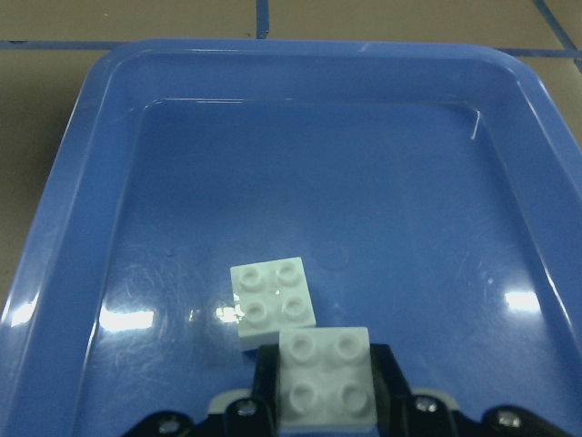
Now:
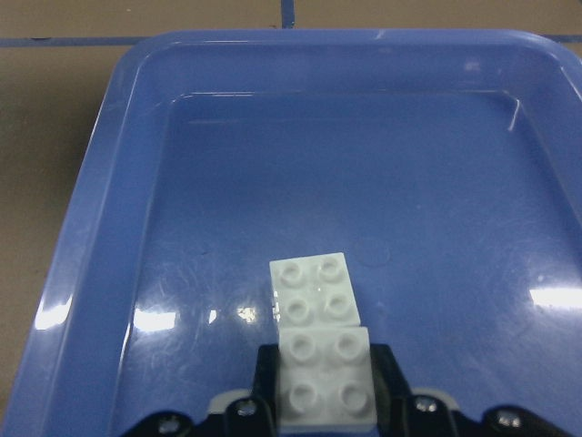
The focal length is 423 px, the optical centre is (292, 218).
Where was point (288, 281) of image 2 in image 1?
[247, 286]
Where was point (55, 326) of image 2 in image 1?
[21, 324]
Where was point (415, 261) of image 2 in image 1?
[372, 265]
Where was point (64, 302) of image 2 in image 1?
[29, 302]
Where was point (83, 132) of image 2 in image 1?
[56, 135]
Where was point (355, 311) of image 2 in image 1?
[311, 313]
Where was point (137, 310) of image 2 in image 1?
[103, 310]
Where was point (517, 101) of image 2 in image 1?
[478, 112]
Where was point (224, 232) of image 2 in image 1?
[190, 235]
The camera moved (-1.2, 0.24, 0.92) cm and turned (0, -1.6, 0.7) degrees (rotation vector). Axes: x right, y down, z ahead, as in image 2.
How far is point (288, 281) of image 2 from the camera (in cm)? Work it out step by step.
Same point in image 1: (247, 286)
Lens distortion: small
Corrected for the turn = (247, 286) rotated by (0, 1.6, -0.7) degrees = (260, 286)
Parallax in x = 260 - 288 = -28 px
Pixels from centre = 260 - 292 = -32 px
Depth = (focal length * move right - pixels from centre * move ahead) / parallax = (423 * (-1.2) - (-32) * 0.92) / (-28) = (-507.6 - (-29.44)) / (-28) = -478.16 / (-28) = 17.1 cm
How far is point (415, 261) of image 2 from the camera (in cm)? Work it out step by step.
Same point in image 1: (372, 265)
Lens distortion: small
Corrected for the turn = (372, 265) rotated by (0, 1.6, -0.7) degrees = (385, 264)
Parallax in x = 385 - 415 = -30 px
Pixels from centre = 385 - 292 = 93 px
Depth = (focal length * move right - pixels from centre * move ahead) / parallax = (423 * (-1.2) - 93 * 0.92) / (-30) = (-507.6 - 85.56) / (-30) = -593.16 / (-30) = 19.8 cm
